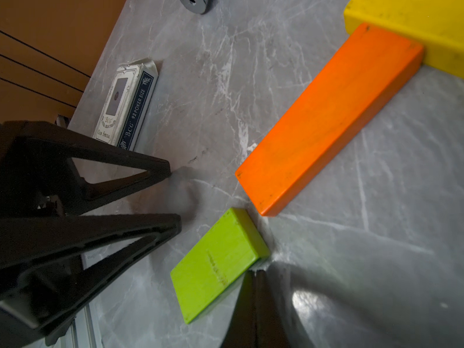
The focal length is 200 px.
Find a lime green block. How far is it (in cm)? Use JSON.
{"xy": [231, 246], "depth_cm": 9.8}
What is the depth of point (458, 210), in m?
0.07
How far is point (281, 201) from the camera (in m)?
0.09
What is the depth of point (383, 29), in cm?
8.2
